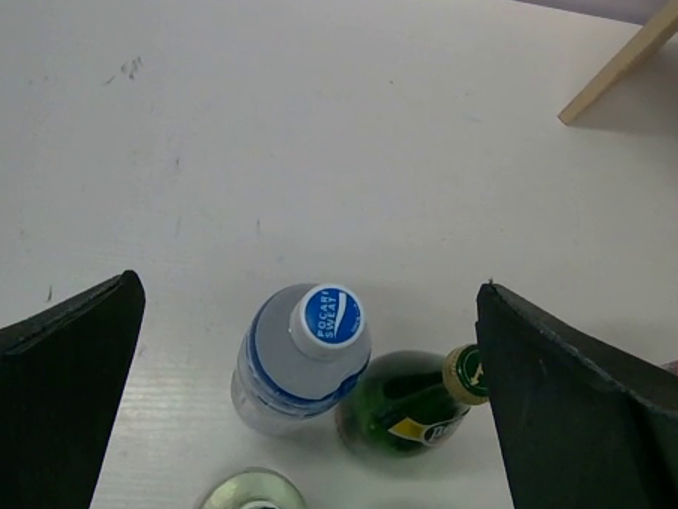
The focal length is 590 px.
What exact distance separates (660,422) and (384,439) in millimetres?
304

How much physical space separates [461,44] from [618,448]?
0.598m

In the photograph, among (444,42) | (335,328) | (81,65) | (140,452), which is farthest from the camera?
(444,42)

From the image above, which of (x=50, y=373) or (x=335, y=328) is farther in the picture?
(x=335, y=328)

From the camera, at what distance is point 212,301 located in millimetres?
453

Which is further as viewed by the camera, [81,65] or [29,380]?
[81,65]

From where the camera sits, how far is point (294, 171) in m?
0.512

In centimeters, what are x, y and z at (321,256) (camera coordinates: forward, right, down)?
(48.8, -1.4, 0.1)

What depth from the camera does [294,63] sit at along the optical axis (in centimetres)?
55.5

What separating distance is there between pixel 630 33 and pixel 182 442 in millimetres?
659

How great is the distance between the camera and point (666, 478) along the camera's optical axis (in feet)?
0.220

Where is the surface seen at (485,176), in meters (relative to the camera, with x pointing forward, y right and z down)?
(0.557, 0.139, -0.075)

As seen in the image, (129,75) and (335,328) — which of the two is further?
(129,75)

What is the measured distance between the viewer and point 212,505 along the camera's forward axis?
11.39 inches

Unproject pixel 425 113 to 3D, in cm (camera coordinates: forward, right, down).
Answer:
(56.8, 8.4, -13.8)

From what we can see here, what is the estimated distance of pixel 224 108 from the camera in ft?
1.700

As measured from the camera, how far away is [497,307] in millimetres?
134

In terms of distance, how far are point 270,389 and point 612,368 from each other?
219mm

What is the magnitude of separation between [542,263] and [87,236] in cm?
38.8

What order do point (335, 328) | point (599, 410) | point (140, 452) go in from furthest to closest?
point (140, 452) > point (335, 328) > point (599, 410)

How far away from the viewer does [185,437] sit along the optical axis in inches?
16.29

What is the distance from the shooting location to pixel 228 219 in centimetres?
48.1

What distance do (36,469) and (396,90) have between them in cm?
52.1
